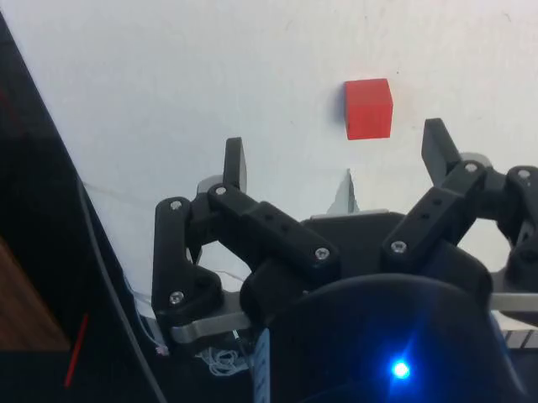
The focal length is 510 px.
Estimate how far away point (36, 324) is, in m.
1.200
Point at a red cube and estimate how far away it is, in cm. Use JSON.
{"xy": [367, 109], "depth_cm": 56.2}
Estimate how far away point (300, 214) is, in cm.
75.6
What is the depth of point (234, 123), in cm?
64.4
